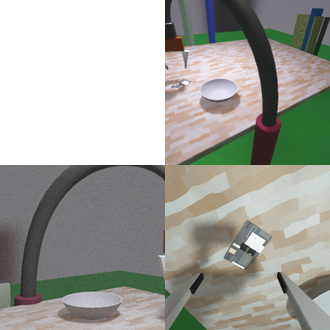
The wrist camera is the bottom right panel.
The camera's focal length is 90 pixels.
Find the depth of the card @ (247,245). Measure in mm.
168 mm
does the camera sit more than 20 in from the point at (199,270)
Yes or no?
no
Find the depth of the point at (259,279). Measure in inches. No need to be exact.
8 in
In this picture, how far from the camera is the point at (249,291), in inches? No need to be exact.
9 in
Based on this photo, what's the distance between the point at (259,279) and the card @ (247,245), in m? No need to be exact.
0.09 m
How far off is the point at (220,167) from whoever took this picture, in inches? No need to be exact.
5 in
